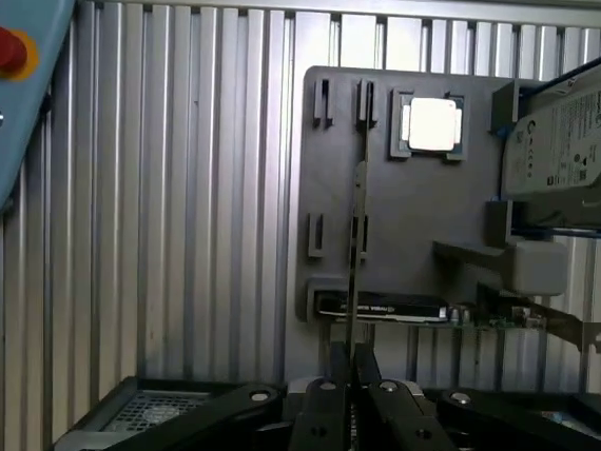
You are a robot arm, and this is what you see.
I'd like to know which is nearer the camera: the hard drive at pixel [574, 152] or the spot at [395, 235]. hard drive at pixel [574, 152]
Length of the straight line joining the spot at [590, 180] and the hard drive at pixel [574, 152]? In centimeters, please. 2.5
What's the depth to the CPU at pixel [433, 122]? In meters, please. 0.337
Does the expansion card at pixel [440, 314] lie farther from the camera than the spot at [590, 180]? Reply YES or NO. YES
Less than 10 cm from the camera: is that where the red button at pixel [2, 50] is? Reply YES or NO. NO
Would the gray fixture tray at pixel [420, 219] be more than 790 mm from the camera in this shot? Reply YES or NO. NO
